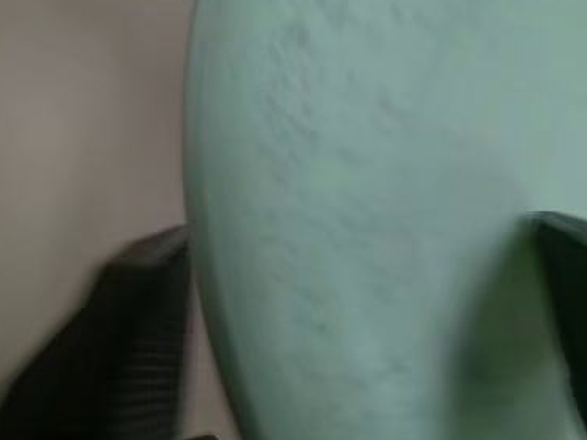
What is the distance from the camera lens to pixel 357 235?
94 millimetres

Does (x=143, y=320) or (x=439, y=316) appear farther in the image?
(x=439, y=316)

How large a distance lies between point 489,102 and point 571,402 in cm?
5.1

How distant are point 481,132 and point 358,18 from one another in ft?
0.093

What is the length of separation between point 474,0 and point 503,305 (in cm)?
5.4

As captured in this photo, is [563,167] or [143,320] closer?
[143,320]

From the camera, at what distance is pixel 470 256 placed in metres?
0.101

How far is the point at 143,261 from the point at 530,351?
0.062 meters

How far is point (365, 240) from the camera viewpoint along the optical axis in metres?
0.094

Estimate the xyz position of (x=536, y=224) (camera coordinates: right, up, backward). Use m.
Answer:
(0.040, -0.001, -0.102)

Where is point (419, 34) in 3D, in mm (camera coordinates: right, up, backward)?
(21, 31, -104)

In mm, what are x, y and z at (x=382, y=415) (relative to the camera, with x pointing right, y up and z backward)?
(13, -28, -89)

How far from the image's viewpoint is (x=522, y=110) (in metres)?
0.110

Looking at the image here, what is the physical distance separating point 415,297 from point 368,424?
21mm

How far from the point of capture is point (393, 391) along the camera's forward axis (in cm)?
9.2

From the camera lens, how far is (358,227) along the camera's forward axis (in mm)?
94

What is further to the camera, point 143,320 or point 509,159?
point 509,159

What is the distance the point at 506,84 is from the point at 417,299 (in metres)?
0.043

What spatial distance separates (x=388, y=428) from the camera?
89 mm

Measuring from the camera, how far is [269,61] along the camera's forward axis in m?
0.093

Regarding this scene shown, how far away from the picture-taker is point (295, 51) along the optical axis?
9.5cm
